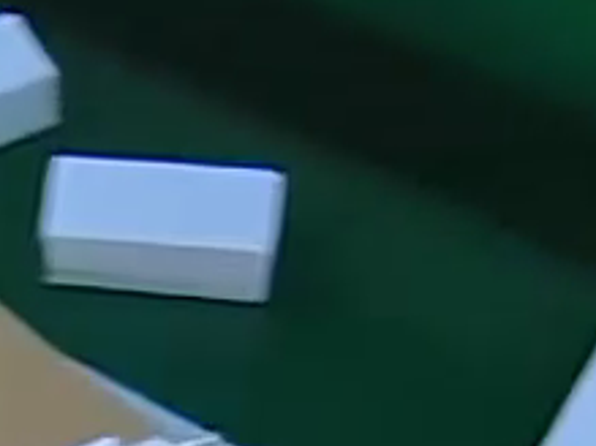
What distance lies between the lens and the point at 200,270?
0.632 meters

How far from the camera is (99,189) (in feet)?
2.097

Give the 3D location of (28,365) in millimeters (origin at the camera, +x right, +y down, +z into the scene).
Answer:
(-107, 57, 626)

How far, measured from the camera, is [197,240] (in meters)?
0.629

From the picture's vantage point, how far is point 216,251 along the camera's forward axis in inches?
24.77

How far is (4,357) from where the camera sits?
24.64 inches

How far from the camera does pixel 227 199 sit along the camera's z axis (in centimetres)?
63.7

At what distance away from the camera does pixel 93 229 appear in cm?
62.8

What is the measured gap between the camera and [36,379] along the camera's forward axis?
62.5 cm

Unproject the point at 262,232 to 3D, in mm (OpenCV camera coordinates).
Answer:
(-14, 4, 629)

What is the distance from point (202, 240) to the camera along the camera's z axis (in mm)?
629
